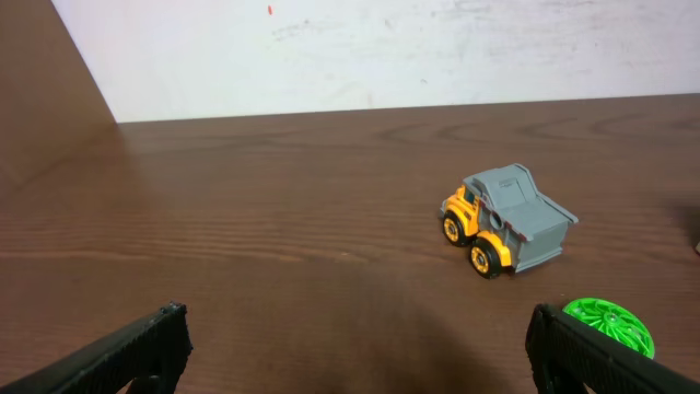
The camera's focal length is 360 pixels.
The side of the gripper that the truck is on is the right.
Horizontally, the green disc is offset from the gripper to the right.
Only counting the approach direction, the green disc is forward of the fingertip plane by 4.1 inches.
Measured along the approach axis, the fingertips are short of the truck by 6.3 inches.
